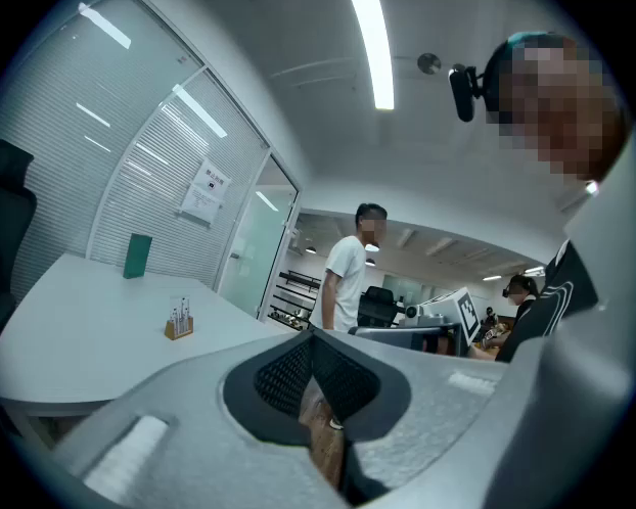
Say the depth of the surface at [265, 239]. I need it in meters. Roughly is fine. 2.1 m.
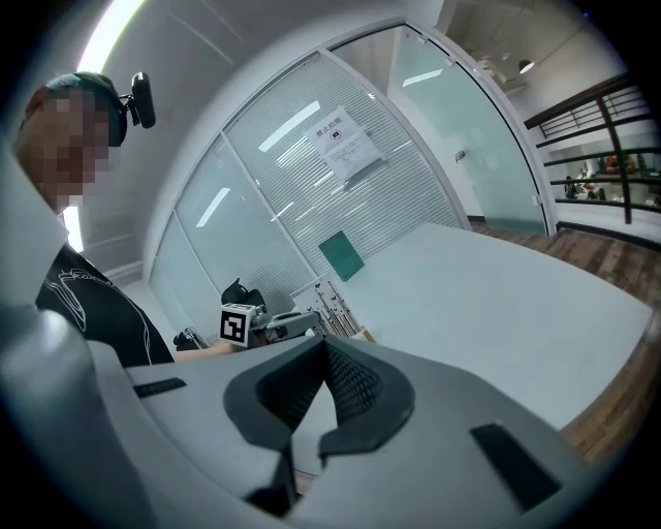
Say the depth of the surface at [190, 287]. I need it in meters. Roughly is fine. 1.7 m.
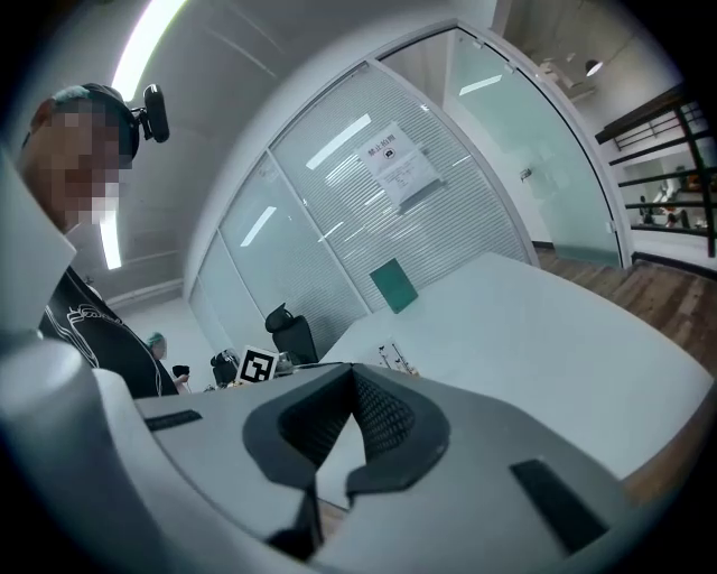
Say the depth of the surface at [472, 346]. I need it in meters. Roughly is fine. 0.3 m.
